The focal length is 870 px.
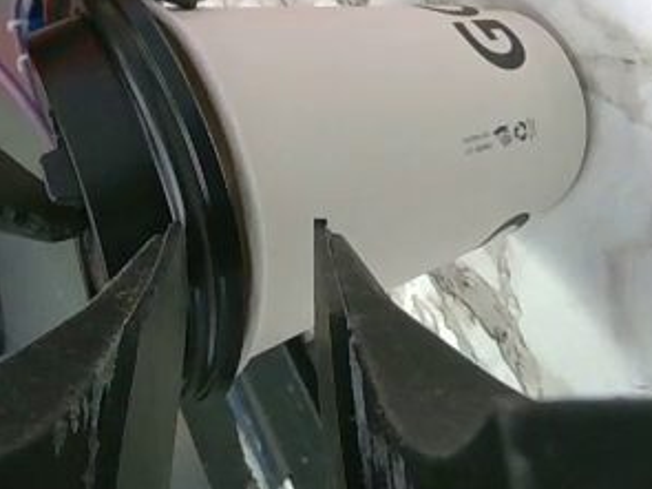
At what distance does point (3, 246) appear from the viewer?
79.1cm

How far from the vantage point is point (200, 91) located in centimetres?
15.8

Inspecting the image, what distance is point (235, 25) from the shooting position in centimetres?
17.4

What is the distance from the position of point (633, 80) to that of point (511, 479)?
202 millimetres

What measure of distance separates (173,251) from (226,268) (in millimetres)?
22

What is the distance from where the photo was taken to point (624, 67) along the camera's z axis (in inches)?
8.71

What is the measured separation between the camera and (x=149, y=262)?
129 mm

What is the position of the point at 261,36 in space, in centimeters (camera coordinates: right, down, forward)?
(-1.3, -4.2, 17.4)

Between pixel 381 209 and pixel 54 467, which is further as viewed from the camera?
pixel 381 209

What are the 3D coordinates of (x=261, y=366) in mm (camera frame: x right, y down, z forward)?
(-30, 56, 414)

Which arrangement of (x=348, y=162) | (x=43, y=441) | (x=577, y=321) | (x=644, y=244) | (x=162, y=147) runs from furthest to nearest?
1. (x=577, y=321)
2. (x=644, y=244)
3. (x=348, y=162)
4. (x=162, y=147)
5. (x=43, y=441)

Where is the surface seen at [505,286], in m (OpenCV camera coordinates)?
(0.054, 0.012, 0.272)

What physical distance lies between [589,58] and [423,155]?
0.233ft

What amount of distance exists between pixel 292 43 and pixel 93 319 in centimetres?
9.1

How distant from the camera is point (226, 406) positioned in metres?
0.444

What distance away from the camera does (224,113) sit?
15.7cm

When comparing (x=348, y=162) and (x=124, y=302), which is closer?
(x=124, y=302)

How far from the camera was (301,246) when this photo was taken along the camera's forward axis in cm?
16.7

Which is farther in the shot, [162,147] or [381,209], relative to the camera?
[381,209]

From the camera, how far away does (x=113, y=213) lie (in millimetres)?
157

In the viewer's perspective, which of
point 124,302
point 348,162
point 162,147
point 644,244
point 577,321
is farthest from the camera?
point 577,321

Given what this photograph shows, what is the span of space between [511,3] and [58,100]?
0.467 feet
